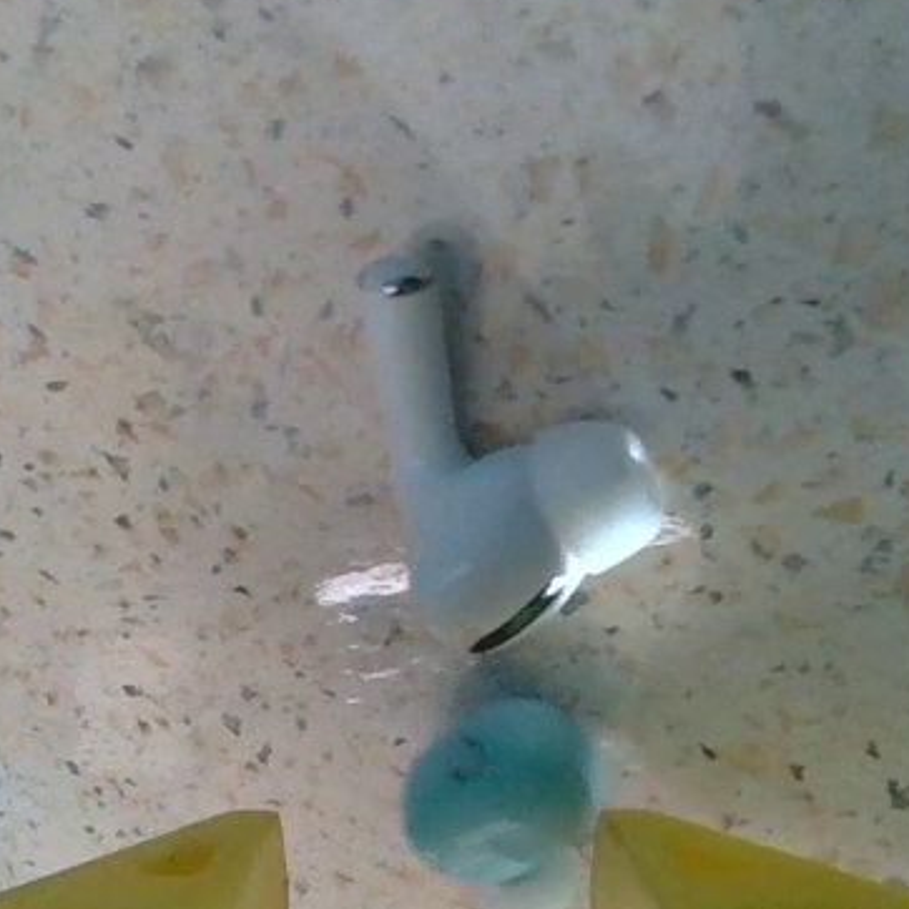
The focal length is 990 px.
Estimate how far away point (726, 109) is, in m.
0.069
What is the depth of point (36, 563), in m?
0.117
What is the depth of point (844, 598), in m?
0.083
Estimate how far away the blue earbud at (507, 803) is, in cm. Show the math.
Actual size ≈ 1.9 cm
Edges: (465, 882), (558, 710)
Size in the image = √((558 − 465)² + (882 − 710)²) = 196 px
Distance from the camera = focal length × actual size ÷ size in the image = 990 × 1.9 ÷ 196 = 9.6 cm
